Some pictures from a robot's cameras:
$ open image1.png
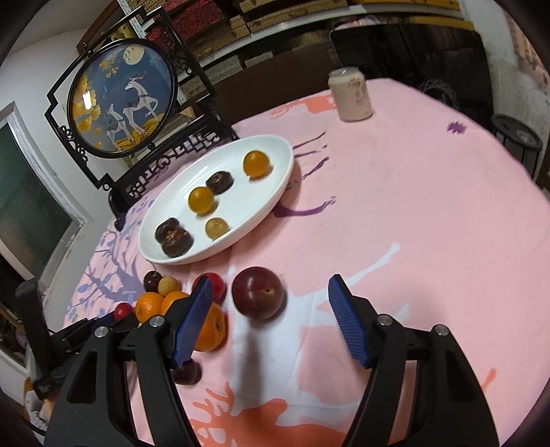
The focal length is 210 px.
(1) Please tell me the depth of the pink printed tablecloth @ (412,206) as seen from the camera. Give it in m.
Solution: 0.161
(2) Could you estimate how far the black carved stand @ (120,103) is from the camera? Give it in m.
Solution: 0.342
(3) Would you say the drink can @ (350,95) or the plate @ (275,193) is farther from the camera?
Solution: drink can
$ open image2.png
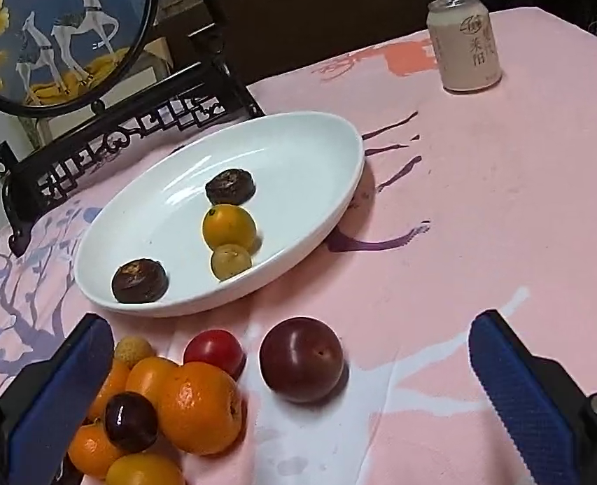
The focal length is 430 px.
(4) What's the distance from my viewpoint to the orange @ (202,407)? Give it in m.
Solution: 0.180
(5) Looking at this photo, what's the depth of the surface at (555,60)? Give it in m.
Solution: 0.365
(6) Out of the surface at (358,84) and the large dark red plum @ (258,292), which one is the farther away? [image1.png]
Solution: surface at (358,84)
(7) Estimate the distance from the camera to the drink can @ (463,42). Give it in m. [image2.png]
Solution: 0.351
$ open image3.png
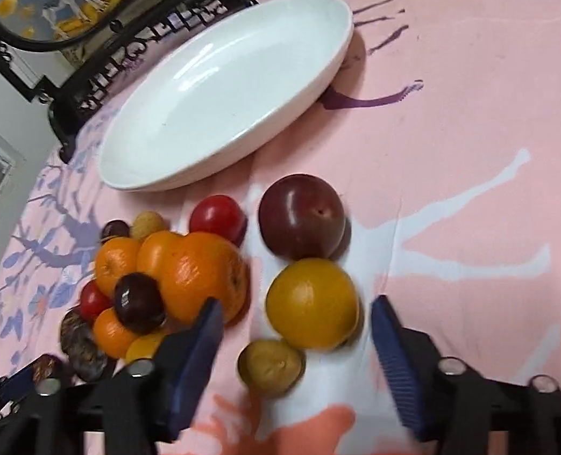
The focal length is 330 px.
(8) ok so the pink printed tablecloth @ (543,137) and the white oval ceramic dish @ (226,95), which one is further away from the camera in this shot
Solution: white oval ceramic dish
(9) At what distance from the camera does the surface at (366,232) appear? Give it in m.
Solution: 0.152
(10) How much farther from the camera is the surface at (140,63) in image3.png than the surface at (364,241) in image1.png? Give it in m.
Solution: 0.337
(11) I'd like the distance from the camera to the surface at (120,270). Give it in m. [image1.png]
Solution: 0.306
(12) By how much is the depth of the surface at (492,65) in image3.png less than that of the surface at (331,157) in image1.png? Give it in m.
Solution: 0.104
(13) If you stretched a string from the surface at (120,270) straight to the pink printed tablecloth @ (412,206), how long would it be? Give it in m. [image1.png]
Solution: 0.439
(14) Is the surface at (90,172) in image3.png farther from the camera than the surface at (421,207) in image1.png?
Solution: yes
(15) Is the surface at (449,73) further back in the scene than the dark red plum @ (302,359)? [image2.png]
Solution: yes
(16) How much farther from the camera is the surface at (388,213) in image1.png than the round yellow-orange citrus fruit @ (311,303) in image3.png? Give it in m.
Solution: 0.056
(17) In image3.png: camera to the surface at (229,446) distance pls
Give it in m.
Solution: 0.126
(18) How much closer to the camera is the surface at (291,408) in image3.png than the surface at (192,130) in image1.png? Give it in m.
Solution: 0.328
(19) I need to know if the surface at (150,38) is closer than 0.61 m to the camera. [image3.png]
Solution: yes
